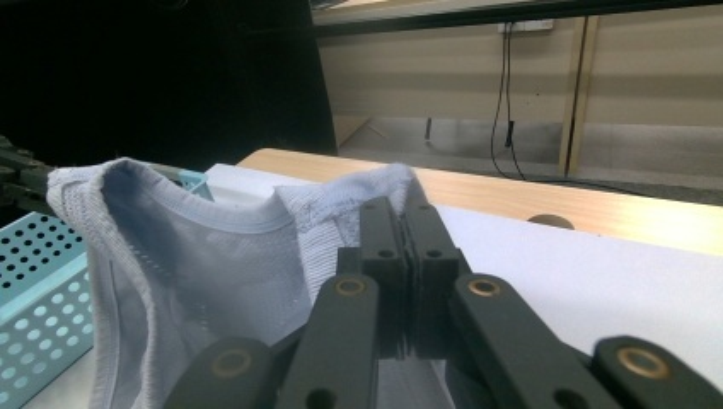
> Which is closer to where the photo was taken from, the point at (x=200, y=50) or the point at (x=156, y=227)? Return JSON.
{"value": "point at (x=156, y=227)"}
> camera to the point at (x=684, y=253) distance pls
[cm] Return JSON.
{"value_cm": 32.4}
> how far between the point at (x=156, y=227) and the point at (x=551, y=75)
[cm] Return JSON.
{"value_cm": 143.1}
